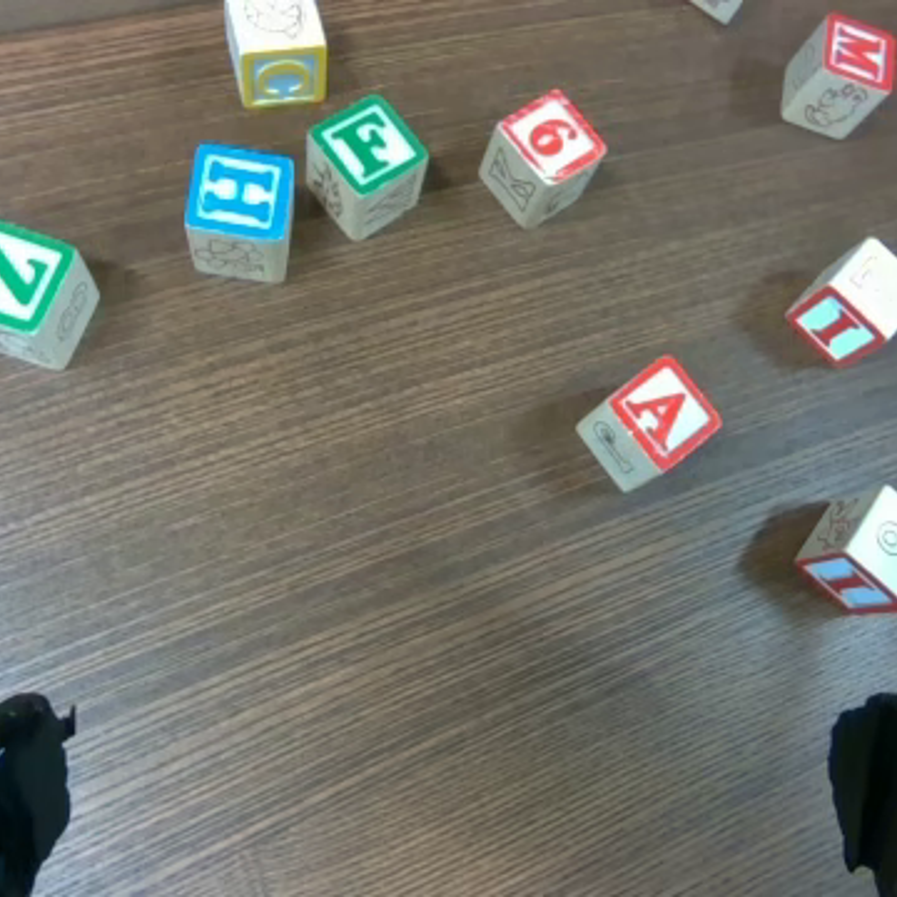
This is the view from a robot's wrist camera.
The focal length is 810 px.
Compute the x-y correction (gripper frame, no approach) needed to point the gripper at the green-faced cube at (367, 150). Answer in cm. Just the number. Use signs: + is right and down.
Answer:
[-3.1, -4.4]
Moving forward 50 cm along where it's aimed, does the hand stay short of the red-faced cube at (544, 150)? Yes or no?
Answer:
No
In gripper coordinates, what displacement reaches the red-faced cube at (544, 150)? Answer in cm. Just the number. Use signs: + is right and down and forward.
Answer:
[2.6, -4.3, 21.8]
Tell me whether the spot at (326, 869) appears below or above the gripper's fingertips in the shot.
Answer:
Below
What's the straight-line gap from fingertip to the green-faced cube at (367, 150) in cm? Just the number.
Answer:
21.0
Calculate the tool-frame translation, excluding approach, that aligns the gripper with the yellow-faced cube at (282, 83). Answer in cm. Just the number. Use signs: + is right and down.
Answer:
[-6.4, -6.3]
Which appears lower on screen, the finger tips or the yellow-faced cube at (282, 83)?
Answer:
The finger tips
